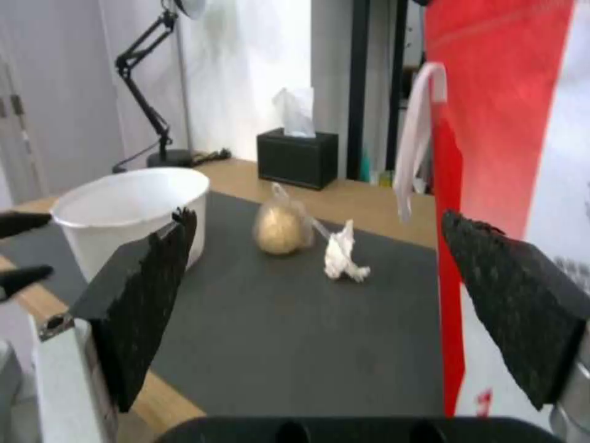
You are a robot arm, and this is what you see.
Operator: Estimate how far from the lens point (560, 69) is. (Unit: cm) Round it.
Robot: 16 centimeters
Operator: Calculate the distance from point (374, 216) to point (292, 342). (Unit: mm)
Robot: 358 millimeters
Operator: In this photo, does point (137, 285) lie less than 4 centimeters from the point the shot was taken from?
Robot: Nope
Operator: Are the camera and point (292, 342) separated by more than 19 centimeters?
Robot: Yep
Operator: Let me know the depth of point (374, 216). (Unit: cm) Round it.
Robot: 66 centimeters
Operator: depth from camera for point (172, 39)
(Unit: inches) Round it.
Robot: 42 inches
